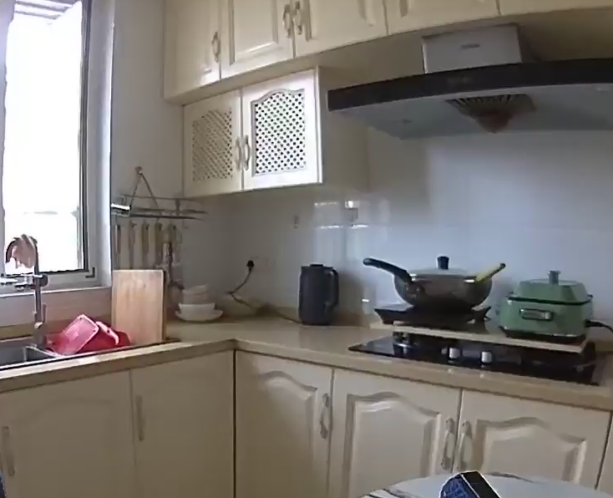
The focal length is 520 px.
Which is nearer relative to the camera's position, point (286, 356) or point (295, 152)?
point (286, 356)

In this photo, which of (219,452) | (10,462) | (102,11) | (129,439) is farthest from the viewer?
(102,11)

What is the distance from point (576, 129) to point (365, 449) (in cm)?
131.7

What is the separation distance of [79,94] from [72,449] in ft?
5.218

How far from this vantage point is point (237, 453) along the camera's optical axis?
1.930 meters

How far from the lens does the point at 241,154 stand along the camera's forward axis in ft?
7.576

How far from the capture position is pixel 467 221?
6.642ft

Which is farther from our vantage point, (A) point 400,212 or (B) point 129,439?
(A) point 400,212

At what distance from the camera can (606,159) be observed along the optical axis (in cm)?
168.6

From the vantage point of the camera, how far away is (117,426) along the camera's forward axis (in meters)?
1.531

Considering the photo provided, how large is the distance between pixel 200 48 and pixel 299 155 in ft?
2.346

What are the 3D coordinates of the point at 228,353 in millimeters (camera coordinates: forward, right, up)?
(1921, -280, -378)

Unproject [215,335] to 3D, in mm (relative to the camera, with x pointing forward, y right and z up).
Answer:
(1984, -335, -321)

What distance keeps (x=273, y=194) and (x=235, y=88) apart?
1.765 feet

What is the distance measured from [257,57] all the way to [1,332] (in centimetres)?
145.5

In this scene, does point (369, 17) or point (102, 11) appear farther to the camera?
point (102, 11)

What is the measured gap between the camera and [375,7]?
67.22 inches

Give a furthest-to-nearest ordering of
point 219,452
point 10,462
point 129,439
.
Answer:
point 219,452, point 129,439, point 10,462

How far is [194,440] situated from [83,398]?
0.502 m

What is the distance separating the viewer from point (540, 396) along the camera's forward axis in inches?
49.53

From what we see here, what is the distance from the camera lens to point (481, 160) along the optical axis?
1.988 m

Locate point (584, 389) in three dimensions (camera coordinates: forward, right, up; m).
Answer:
(1.205, 0.710, -0.322)

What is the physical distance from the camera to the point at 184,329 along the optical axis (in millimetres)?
2060
